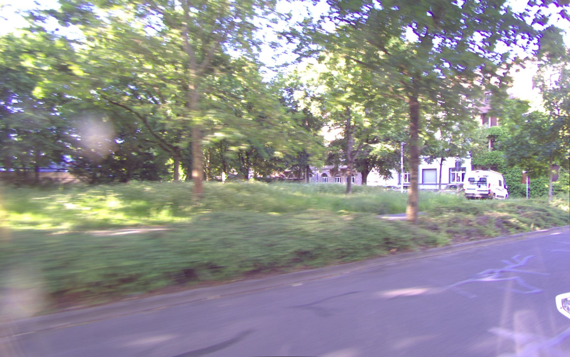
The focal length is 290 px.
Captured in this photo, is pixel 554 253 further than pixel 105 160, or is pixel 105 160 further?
pixel 105 160

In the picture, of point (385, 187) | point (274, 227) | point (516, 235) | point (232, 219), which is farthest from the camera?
point (385, 187)

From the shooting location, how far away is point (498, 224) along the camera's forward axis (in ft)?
30.6

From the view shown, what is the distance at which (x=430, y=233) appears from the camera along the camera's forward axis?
738cm

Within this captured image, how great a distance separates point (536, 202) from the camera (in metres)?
12.5

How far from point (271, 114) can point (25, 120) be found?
691 inches

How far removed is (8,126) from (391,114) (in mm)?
22341

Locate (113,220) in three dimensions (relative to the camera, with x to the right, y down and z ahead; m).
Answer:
(-5.04, 1.10, 8.49)

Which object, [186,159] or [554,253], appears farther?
[186,159]

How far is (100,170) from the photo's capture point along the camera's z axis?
74.8ft

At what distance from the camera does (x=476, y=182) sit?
963 inches

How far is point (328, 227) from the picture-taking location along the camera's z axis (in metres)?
5.86

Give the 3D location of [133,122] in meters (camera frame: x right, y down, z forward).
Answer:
(-8.79, -3.20, 16.75)

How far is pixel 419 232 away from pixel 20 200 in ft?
39.9

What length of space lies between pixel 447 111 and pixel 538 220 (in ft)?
16.5

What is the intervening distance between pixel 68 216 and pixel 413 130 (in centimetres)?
1025

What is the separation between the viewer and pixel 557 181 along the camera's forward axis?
31.6 metres

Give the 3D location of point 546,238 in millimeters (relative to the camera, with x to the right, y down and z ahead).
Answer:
(7527, 1600, 8494)

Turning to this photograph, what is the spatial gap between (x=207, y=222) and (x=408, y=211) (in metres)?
6.11

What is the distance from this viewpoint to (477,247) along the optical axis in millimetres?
7238

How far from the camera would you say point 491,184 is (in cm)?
2452

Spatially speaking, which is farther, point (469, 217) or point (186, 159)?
point (186, 159)

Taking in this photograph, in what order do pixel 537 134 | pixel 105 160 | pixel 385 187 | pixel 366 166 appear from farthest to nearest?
pixel 366 166, pixel 105 160, pixel 385 187, pixel 537 134
